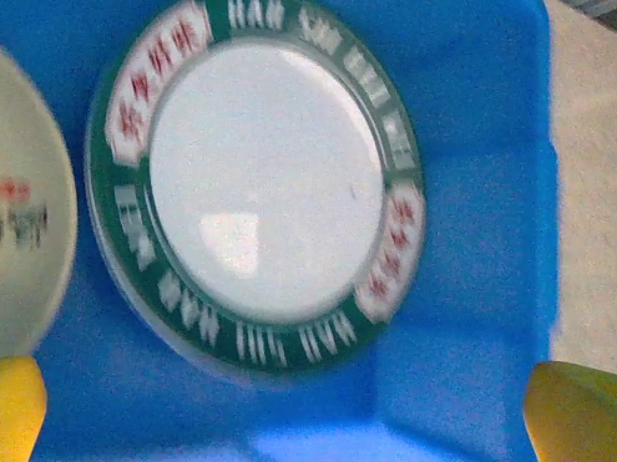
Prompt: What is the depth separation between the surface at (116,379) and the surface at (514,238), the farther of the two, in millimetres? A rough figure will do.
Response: 37 mm

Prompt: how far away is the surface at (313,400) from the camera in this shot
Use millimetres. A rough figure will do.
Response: 258 mm

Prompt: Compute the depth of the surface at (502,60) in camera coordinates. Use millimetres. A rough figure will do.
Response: 249 mm

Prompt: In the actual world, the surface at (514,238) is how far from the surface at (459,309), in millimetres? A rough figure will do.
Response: 44 mm

